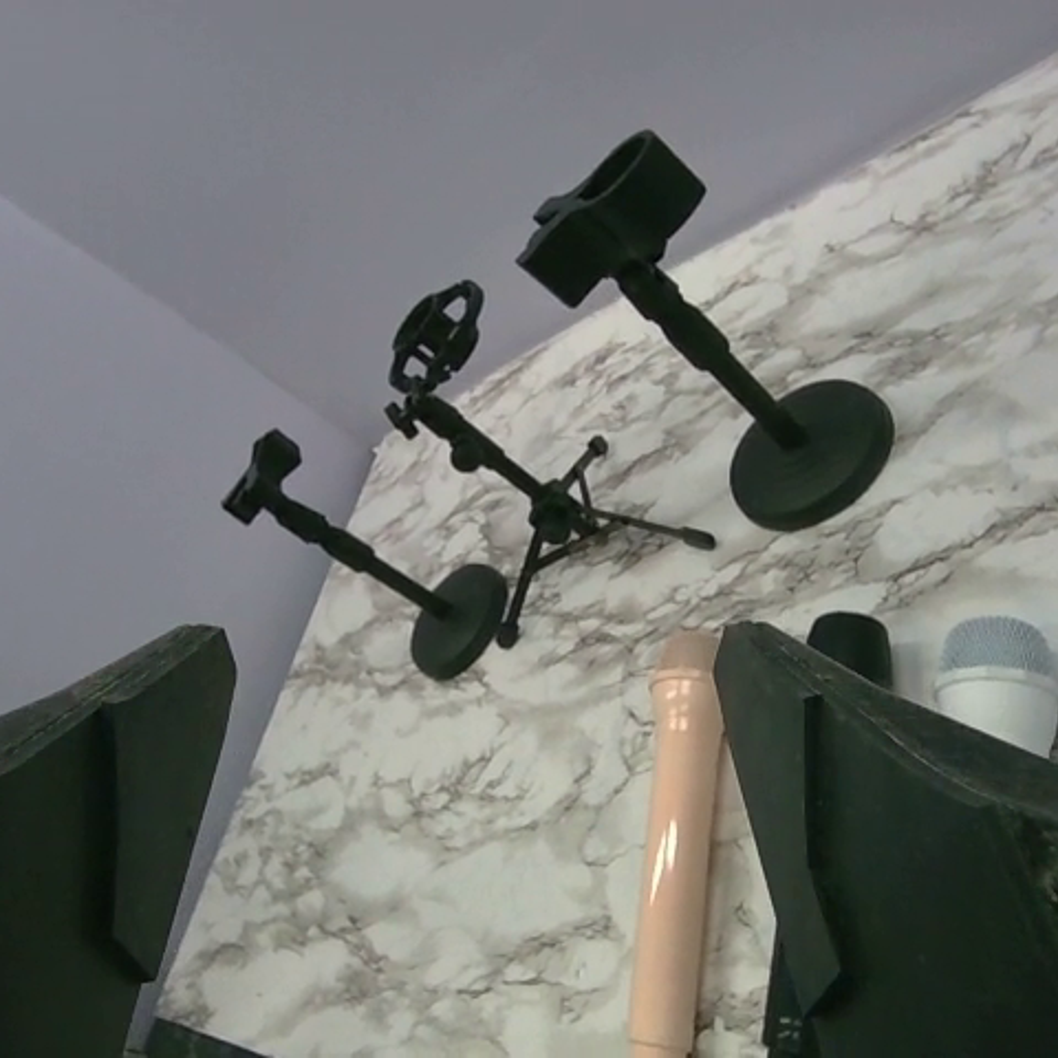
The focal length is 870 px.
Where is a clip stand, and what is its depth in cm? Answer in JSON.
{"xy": [818, 446], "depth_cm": 53.7}
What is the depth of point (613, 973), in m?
0.463
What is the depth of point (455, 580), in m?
0.775
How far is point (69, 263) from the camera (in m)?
0.983
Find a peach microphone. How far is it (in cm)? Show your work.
Position in the image: (682, 684)
Endpoints: (647, 843), (708, 847)
Apparent span = √((708 − 647)² + (847 − 843)²) = 61 px
Real span ≈ 3.1 cm
Depth = focal length × real span / apparent span = 870 × 3.1 / 61 = 44.2 cm
